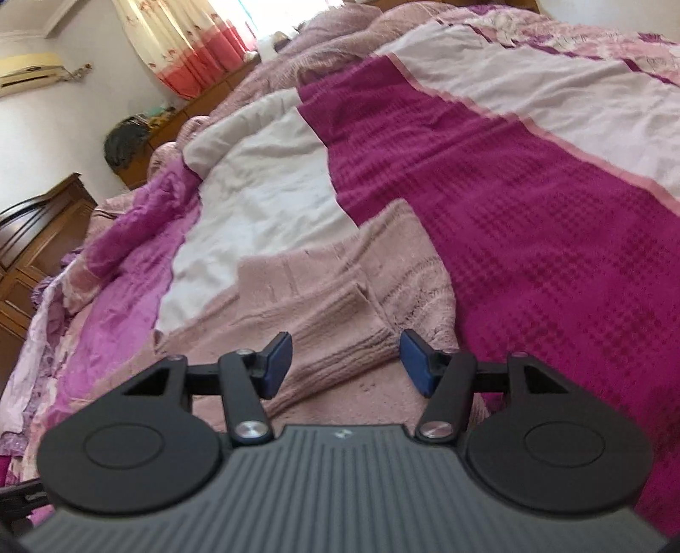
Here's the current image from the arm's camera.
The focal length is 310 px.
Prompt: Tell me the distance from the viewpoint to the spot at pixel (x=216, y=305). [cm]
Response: 28.4 centimetres

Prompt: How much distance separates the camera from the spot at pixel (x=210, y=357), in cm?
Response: 22.6 centimetres

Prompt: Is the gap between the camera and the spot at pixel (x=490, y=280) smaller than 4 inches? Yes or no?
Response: no

